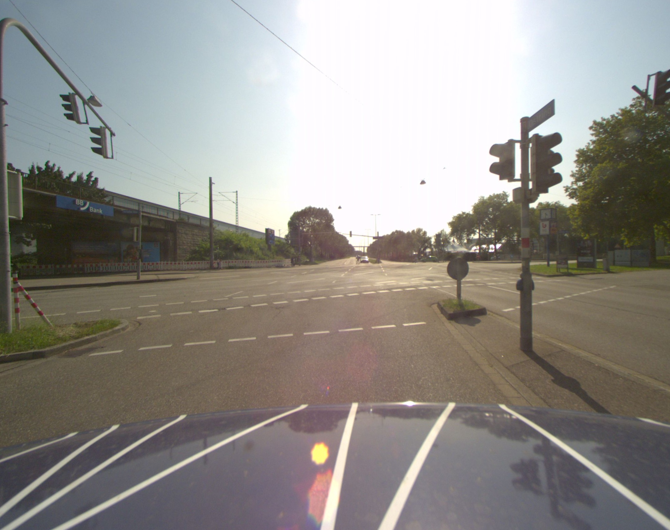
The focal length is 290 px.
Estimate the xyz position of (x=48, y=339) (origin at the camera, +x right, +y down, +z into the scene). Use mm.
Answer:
(-5417, 1418, 5910)

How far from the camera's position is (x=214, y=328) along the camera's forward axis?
22.9 ft

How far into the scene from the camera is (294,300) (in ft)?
35.2

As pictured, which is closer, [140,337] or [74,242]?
[140,337]

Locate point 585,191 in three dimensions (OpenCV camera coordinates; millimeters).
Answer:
(26706, -7753, 28356)

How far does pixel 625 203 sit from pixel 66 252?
2194 inches

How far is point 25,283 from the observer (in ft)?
58.6

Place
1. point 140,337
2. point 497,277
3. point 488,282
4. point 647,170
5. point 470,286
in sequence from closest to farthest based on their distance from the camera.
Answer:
point 140,337
point 470,286
point 488,282
point 497,277
point 647,170

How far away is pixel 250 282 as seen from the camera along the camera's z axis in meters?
18.1

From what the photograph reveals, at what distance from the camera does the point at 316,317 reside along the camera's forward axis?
25.9 feet

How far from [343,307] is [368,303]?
105 centimetres

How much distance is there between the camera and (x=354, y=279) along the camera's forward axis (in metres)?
17.6

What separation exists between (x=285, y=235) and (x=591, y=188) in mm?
53293

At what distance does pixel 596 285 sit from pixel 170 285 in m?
22.7

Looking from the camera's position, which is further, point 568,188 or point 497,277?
point 568,188

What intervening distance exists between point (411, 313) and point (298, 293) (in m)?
5.71

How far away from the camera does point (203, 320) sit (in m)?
7.93

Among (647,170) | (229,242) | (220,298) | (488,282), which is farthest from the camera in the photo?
(229,242)

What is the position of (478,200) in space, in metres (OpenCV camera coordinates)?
(40.10, -17.85, 76.41)

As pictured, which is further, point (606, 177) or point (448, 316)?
point (606, 177)

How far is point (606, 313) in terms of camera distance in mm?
7397

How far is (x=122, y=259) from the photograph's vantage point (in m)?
33.9

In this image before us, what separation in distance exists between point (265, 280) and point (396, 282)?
838 cm
